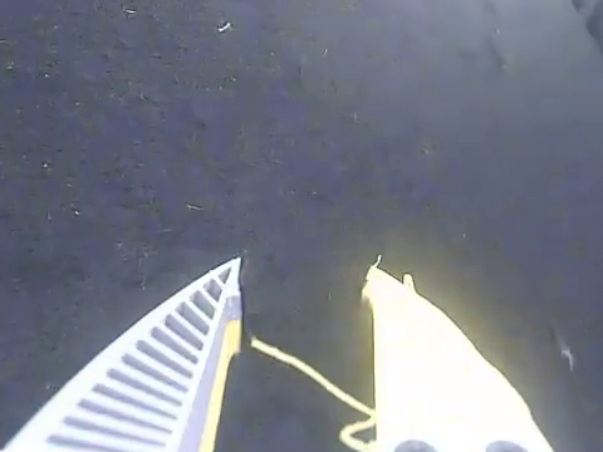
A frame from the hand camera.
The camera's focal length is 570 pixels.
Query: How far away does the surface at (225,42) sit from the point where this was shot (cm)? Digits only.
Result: 25.3
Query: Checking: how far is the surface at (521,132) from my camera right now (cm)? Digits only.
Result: 32.6
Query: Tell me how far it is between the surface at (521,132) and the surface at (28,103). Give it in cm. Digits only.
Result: 25.7
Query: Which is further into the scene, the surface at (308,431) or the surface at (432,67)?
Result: surface at (432,67)
